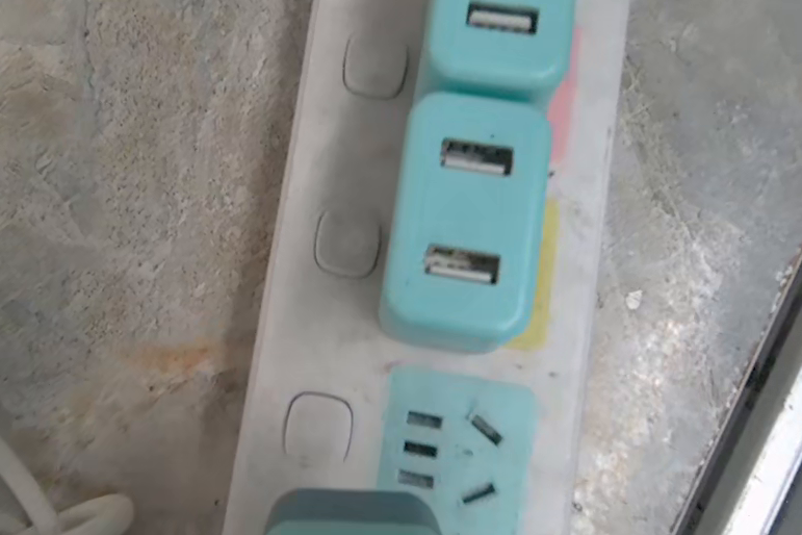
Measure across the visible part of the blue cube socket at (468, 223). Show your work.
Real size ≈ 2.5 cm
Edges: (394, 213), (540, 234)
Size in the image = sqrt((540 - 394)^2 + (234 - 213)^2) = 148 px
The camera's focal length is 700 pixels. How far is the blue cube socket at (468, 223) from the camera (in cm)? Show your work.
Depth = focal length * real size / size in the image = 700 * 2.5 / 148 = 11.8 cm
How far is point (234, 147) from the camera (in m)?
0.20
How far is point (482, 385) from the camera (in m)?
0.16
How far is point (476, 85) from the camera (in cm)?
12.6
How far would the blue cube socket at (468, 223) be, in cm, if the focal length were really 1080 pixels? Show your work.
Depth = focal length * real size / size in the image = 1080 * 2.5 / 148 = 18.2 cm
